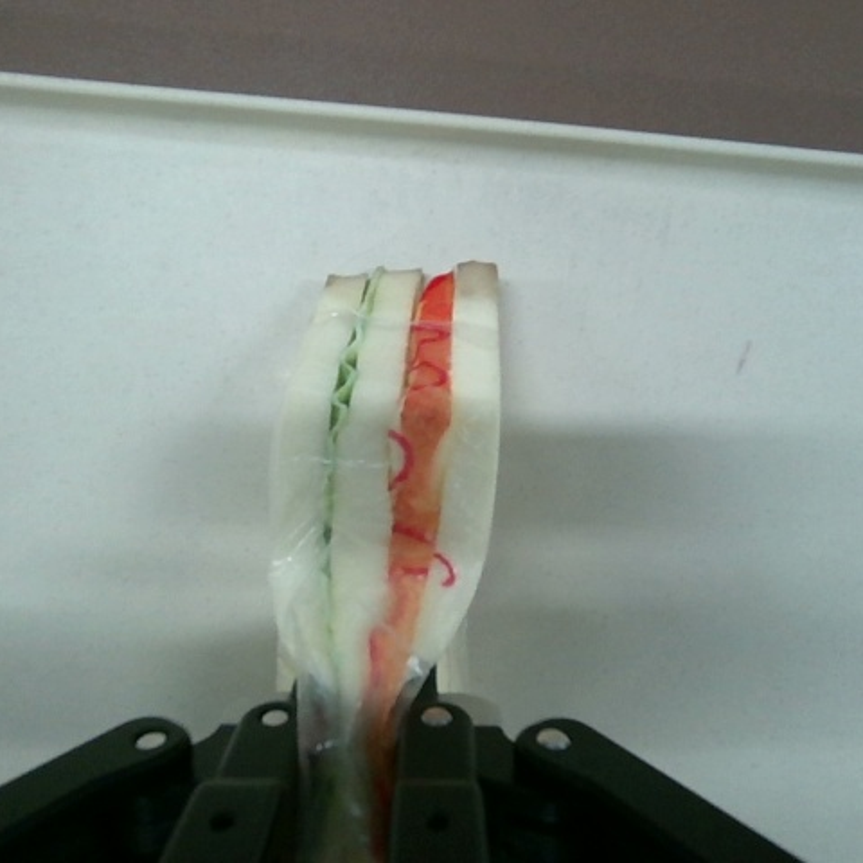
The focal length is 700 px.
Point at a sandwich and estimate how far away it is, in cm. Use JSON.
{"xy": [389, 450], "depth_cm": 14.0}
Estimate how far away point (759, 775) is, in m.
0.219
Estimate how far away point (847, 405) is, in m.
0.205
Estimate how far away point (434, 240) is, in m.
0.193
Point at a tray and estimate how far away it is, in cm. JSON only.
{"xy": [65, 360], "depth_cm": 19.4}
